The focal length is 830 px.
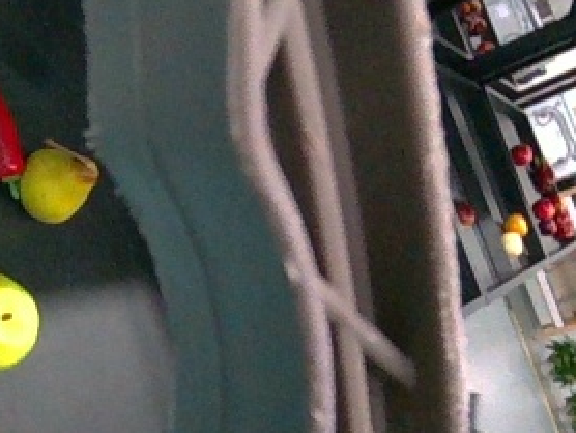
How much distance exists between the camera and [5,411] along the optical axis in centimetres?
63.4

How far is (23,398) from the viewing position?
0.657 metres

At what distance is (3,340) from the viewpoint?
0.593m

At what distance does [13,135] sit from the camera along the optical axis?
727 millimetres
